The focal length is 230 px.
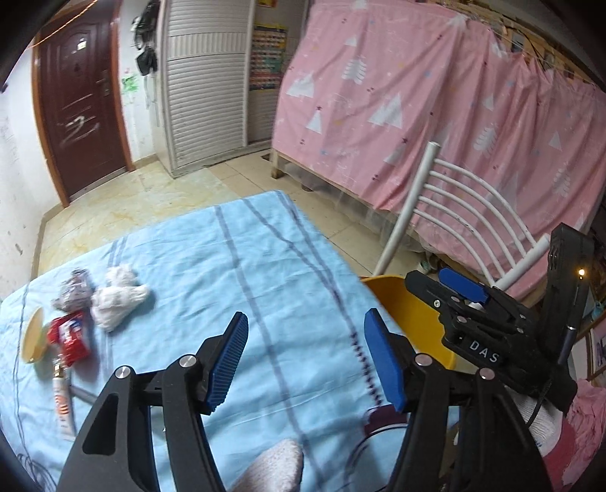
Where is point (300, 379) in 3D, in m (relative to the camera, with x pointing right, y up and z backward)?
(-0.003, -0.102, -0.177)

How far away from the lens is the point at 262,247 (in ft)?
0.889

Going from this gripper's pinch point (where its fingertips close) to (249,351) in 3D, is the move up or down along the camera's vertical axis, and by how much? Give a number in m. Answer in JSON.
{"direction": "down", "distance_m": 0.046}

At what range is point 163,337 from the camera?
18.2 cm

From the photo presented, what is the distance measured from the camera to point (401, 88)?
0.896m

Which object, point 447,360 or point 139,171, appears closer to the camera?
point 447,360

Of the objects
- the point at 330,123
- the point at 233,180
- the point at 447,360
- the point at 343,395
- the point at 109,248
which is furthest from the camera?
the point at 233,180

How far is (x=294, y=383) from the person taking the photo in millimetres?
174

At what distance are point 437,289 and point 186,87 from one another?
196.3 centimetres

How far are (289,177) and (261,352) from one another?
1.811m

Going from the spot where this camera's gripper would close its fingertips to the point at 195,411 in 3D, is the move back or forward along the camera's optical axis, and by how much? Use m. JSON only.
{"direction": "back", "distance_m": 0.079}

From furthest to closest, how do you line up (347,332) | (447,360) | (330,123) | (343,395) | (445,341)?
(330,123), (447,360), (347,332), (343,395), (445,341)

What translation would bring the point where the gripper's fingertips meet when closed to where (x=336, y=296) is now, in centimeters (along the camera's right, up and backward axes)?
(3.3, -0.6, -10.9)

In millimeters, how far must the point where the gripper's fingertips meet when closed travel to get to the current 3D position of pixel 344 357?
92

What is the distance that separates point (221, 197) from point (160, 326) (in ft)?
5.082

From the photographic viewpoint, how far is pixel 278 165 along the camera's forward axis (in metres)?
1.732

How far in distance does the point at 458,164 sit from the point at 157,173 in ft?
7.657

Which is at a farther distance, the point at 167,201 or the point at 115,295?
the point at 167,201

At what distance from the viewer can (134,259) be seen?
0.232 m

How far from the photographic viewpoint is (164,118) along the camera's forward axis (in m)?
1.289

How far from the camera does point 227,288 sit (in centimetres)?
22.9

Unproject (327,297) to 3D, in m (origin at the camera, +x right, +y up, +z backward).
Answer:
(0.023, -0.041, -0.238)

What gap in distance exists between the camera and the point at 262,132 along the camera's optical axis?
2.096m

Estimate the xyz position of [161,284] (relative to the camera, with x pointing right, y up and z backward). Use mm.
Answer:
(-157, -29, -219)

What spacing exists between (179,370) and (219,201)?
1648 millimetres

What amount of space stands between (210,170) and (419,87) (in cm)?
172.3

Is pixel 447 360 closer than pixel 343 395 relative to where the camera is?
No
